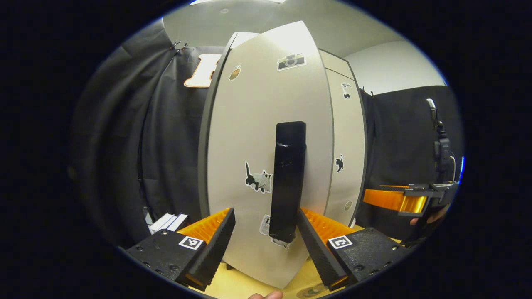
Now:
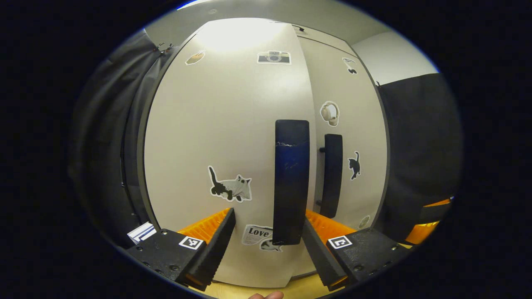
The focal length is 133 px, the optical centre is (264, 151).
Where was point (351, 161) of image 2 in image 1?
[337, 160]
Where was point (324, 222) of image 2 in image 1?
on the gripper
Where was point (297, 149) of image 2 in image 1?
moved
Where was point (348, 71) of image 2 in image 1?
[343, 95]
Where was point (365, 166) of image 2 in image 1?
[347, 164]
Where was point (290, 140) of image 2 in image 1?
moved
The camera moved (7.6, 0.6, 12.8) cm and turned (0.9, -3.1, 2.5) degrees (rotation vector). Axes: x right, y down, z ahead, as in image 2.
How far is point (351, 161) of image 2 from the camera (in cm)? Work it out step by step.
Match in image 1: (337, 160)
Lens distortion: too large to triangulate
Depth by eye ~ 19.5 cm
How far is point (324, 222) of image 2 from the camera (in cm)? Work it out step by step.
Match in image 1: it moves with the camera, so can't triangulate
Depth by eye ~ 10.2 cm
